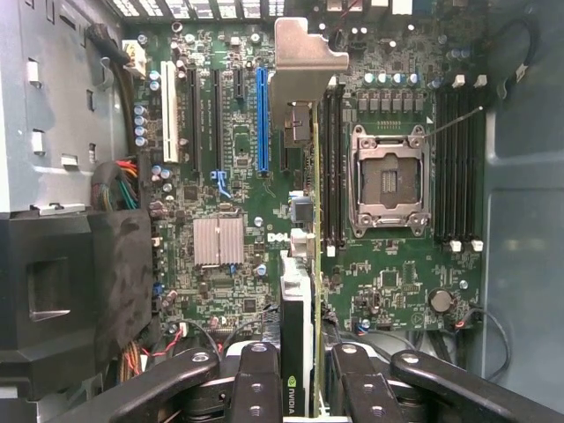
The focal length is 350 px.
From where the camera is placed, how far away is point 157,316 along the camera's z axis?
1.044ft

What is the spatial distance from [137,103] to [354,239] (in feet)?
0.76

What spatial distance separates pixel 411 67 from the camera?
31.5 centimetres

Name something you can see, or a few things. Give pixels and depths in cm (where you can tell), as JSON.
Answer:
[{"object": "gpu", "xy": [295, 300]}, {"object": "motherboard", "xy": [221, 159], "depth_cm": 31.4}]

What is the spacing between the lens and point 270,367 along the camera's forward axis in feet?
0.31

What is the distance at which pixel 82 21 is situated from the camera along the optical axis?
24.1cm

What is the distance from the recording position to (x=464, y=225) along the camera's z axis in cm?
32.3

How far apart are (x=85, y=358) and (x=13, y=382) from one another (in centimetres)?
3.4

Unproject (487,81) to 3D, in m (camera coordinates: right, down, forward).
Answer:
(0.187, -0.121, 0.311)

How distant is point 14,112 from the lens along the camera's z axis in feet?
0.58

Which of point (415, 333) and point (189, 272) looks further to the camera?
point (415, 333)

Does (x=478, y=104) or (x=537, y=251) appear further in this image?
(x=478, y=104)

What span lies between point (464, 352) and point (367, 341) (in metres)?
0.11

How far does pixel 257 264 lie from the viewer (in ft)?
1.06

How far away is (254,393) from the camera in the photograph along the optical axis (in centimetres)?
8.2

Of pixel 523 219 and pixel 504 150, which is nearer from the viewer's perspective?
pixel 523 219

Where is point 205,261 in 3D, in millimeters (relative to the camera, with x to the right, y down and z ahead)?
(-69, 42, 316)

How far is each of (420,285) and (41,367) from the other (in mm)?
300
